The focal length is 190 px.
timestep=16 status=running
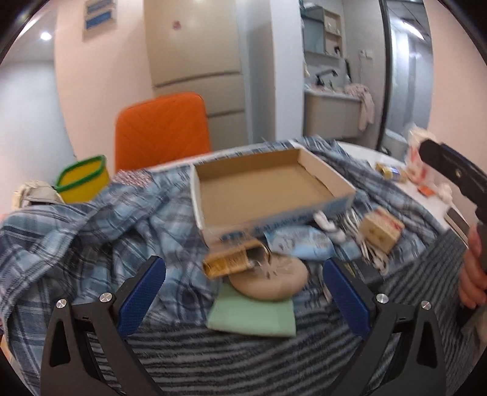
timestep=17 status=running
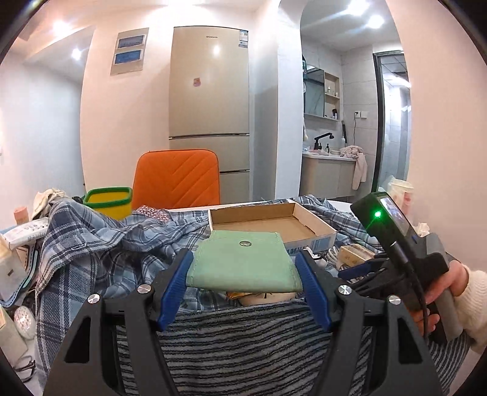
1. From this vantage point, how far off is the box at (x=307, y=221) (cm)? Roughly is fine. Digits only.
45
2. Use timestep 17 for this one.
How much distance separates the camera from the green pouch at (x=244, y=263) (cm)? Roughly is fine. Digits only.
12
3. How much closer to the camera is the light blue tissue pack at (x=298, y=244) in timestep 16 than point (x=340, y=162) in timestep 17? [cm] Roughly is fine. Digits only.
139
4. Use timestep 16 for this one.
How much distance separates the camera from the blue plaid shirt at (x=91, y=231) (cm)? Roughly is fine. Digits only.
18
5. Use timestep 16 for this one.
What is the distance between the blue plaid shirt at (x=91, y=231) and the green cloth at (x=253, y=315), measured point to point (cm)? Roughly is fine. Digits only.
21
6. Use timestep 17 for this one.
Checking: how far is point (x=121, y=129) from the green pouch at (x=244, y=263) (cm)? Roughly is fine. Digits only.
172
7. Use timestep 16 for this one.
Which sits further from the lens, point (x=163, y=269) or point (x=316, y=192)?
point (x=316, y=192)
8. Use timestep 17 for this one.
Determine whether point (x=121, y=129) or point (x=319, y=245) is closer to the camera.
point (x=319, y=245)
